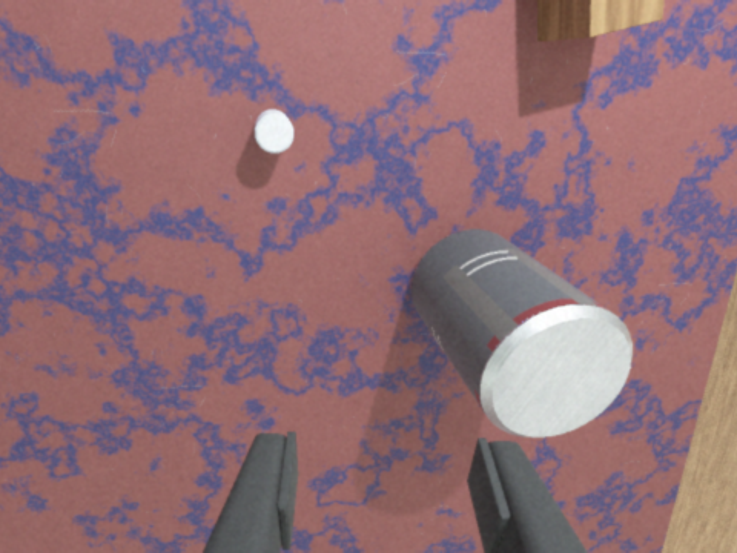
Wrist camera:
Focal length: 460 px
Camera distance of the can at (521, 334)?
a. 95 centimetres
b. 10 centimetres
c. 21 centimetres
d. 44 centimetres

c.

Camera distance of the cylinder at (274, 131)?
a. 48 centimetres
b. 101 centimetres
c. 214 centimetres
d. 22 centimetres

d.

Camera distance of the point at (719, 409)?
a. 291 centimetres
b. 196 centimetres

b.

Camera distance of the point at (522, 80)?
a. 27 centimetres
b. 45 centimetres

a.

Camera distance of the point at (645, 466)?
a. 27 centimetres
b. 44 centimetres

b.

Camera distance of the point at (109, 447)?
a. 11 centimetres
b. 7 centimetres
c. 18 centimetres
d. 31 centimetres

d.

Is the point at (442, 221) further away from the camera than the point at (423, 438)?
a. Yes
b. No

b.

